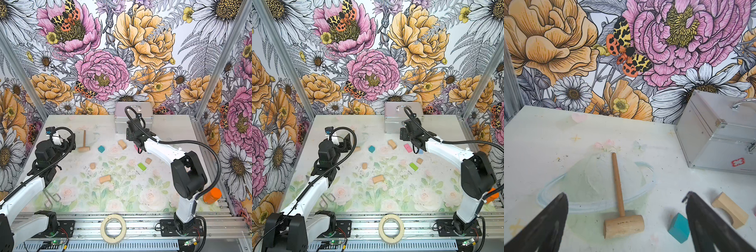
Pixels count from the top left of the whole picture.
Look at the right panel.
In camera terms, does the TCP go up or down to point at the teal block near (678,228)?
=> down
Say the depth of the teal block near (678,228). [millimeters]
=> about 265 mm
